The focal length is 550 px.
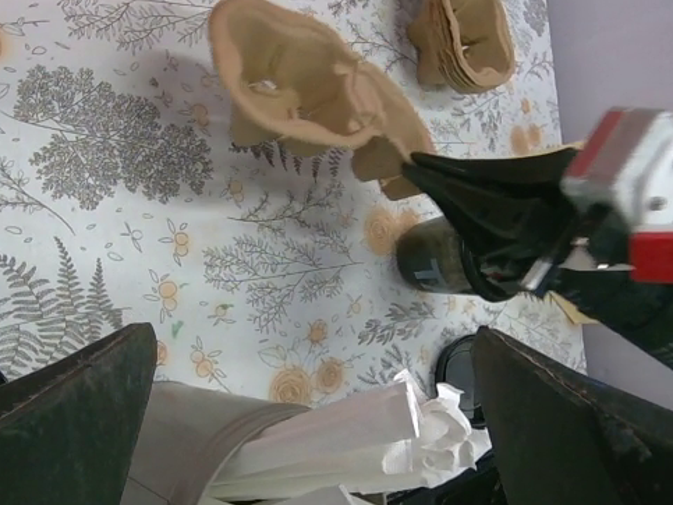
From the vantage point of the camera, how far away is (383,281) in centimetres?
50.3

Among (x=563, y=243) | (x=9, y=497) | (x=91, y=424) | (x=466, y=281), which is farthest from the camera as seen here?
(x=466, y=281)

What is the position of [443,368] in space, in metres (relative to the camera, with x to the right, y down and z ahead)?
(0.103, 0.112, 0.527)

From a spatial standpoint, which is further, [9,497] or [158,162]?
[158,162]

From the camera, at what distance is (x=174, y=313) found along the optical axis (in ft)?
1.21

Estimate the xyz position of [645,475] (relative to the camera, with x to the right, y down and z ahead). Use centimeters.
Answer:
(4.1, 3.0, 7.2)

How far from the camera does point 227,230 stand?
0.40 m

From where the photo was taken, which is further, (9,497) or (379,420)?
(379,420)

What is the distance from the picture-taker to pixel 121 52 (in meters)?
0.36

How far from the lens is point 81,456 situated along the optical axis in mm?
102

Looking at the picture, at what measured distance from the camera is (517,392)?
0.389 ft

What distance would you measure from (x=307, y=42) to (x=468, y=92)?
24.5 cm

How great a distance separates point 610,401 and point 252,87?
1.041ft

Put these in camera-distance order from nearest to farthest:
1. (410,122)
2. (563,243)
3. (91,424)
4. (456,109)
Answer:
1. (91,424)
2. (563,243)
3. (410,122)
4. (456,109)

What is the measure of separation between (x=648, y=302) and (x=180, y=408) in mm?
249

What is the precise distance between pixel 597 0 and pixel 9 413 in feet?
2.87

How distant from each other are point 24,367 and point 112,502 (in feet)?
0.75

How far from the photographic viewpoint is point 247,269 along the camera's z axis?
0.41 m

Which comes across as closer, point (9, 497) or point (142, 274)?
point (9, 497)

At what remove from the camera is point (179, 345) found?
368 millimetres

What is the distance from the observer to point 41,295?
31.5 centimetres

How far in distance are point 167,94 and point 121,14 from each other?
0.191ft

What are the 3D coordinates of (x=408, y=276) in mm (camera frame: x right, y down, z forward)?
(67, 23, 507)
